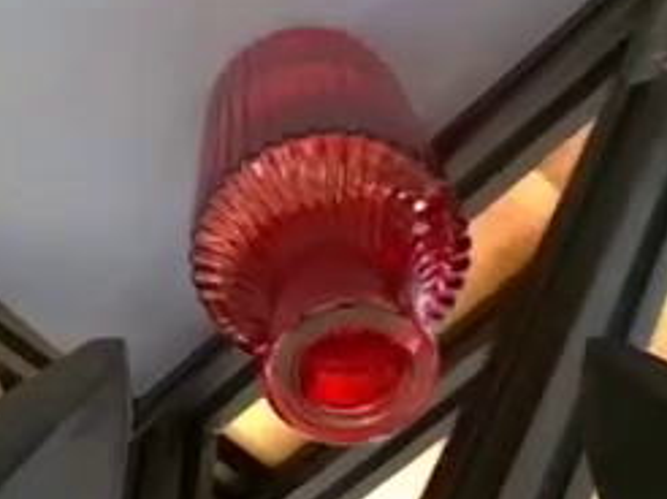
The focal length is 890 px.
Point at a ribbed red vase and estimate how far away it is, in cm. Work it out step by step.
Pixel: (324, 250)
Opposite edges: (198, 298), (442, 180)
Span in the image = √((442 − 198)² + (298 − 180)²) = 271 px
Real span ≈ 5.6 cm
Depth = focal length × real span / span in the image = 890 × 5.6 / 271 = 18.4 cm
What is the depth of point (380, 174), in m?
0.18
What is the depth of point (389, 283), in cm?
16.1
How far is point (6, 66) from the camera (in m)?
0.25
